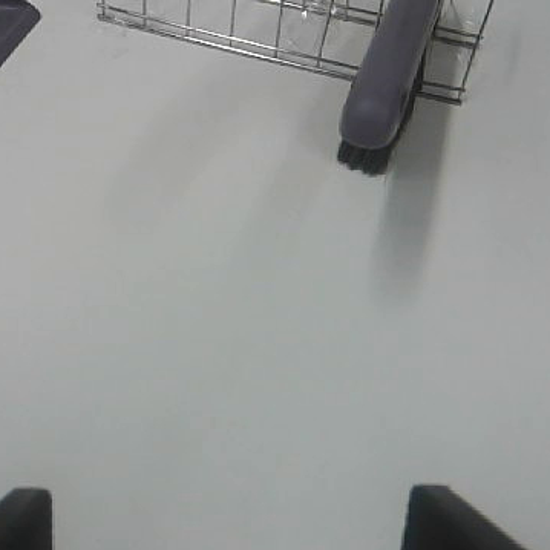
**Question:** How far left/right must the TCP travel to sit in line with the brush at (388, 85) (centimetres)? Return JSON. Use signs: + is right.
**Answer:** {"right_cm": 9.2}

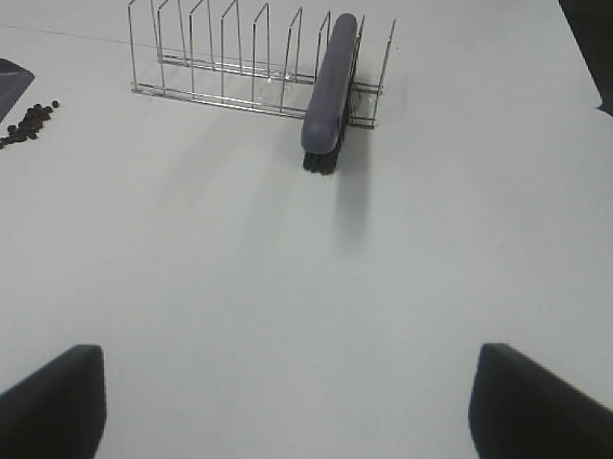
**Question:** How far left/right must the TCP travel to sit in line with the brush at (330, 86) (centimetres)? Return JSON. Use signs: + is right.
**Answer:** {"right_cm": 4.6}

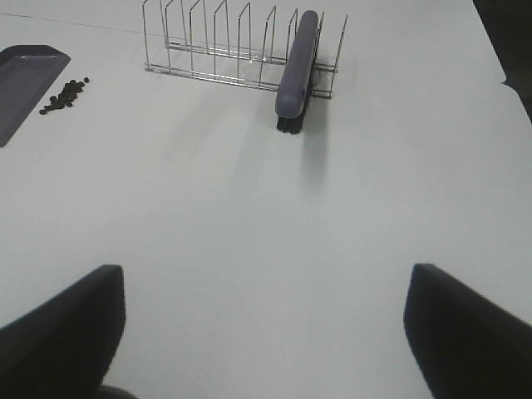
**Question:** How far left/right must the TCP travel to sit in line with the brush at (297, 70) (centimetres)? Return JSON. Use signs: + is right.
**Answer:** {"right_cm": 4.5}

